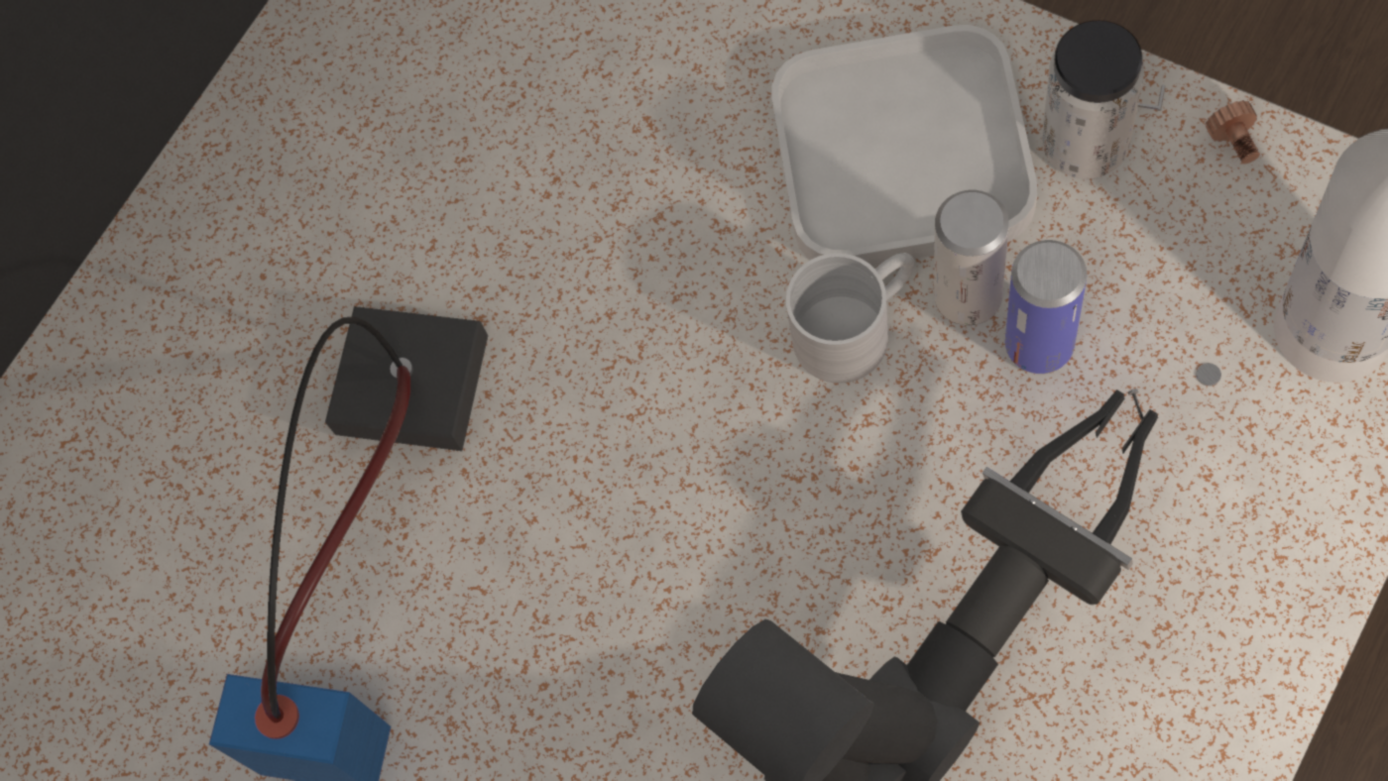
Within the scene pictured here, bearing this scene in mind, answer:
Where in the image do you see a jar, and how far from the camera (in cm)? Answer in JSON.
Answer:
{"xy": [1092, 99], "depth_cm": 145.2}

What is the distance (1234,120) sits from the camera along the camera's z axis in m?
1.54

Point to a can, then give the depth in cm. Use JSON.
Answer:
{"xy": [1044, 305], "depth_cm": 139.0}

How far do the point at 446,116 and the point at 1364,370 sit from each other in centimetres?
76.1

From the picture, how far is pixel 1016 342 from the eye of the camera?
58.00 inches

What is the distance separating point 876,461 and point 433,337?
358 mm

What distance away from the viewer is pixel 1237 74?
7.659 ft

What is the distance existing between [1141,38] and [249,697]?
1.46 m

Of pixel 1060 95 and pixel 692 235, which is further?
pixel 692 235

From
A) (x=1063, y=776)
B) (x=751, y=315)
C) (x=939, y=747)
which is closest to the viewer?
(x=939, y=747)

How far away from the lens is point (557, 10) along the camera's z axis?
5.510ft

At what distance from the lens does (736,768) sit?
56.14 inches

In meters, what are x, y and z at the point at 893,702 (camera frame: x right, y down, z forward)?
(0.121, 0.189, 1.193)

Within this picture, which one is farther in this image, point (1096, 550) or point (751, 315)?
point (751, 315)

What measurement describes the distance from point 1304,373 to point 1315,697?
248mm

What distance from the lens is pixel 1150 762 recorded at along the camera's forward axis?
1.40 m

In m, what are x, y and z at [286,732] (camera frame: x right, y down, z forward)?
(-0.278, 0.234, 1.345)

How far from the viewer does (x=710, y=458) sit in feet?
4.97

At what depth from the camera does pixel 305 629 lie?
1501 mm
